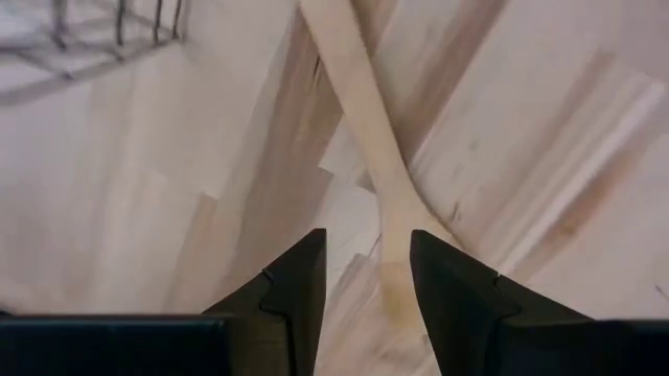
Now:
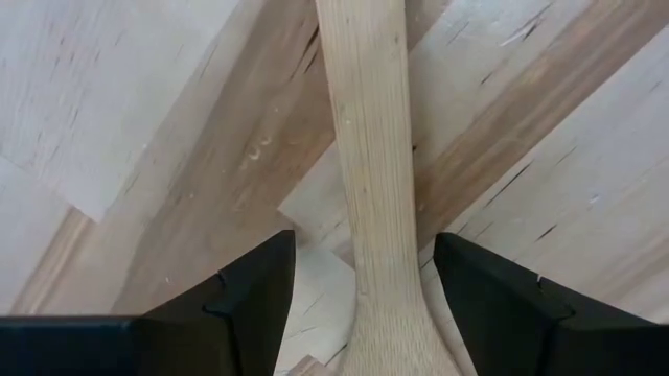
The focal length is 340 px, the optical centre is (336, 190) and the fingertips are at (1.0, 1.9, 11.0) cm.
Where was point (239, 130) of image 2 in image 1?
[289, 126]
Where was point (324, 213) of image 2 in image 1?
[345, 163]
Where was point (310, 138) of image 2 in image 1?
[328, 120]
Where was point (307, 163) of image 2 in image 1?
[329, 134]
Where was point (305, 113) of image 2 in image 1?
[321, 108]
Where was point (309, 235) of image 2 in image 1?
[340, 178]
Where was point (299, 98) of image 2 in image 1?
[316, 101]
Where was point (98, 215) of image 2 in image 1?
[216, 194]
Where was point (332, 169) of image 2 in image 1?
[345, 131]
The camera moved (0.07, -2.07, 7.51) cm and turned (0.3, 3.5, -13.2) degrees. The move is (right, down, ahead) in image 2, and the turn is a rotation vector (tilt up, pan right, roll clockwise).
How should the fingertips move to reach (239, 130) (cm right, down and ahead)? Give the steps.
Same point in image 1: (289, 126)
Lens distortion: small
With the camera's turn undone = (289, 126) rotated by (-0.3, -3.5, 13.2) degrees = (284, 116)
Parallax in x = 284 - 239 = 45 px
Pixels from centre = 284 - 336 = -52 px
Depth = (focal length * move right - pixels from centre * move ahead) / parallax = (340 * 0.07 - (-52) * 7.51) / 45 = (23.8 - (-390.52)) / 45 = 414.32 / 45 = 9.2 cm
Right of the camera = (x - centre x) * depth / focal length = (239 - 336) * 9.2 / 340 = -2.6 cm
Down from the camera = (y - centre y) * depth / focal length = (130 - 190) * 9.2 / 340 = -1.6 cm
From the fingertips = (right, down, depth) - fingertips = (-2.6, -1.6, 9.2) - (1.0, 1.9, 11.0) = (-3.6, -3.5, -1.8) cm
Is that point where the fingertips would close? no
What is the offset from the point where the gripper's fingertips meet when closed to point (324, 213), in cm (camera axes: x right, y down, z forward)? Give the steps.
Same point in image 1: (345, 163)
Lens distortion: small
With the camera's turn undone = (345, 163) rotated by (-0.3, -3.5, 13.2) degrees = (330, 165)
Parallax in y = 165 - 213 = -48 px
Pixels from centre = 165 - 190 = -25 px
Depth = (focal length * move down - pixels from centre * move ahead) / parallax = (340 * (-2.07) - (-25) * 7.51) / (-48) = (-703.8 - (-187.75)) / (-48) = -516.05 / (-48) = 10.8 cm
Right of the camera = (x - centre x) * depth / focal length = (324 - 336) * 10.8 / 340 = -0.4 cm
Down from the camera = (y - centre y) * depth / focal length = (213 - 190) * 10.8 / 340 = 0.7 cm
From the fingertips = (right, down, depth) - fingertips = (-0.4, 0.7, 10.8) - (1.0, 1.9, 11.0) = (-1.4, -1.2, -0.2) cm
Is that point where the fingertips would close? maybe
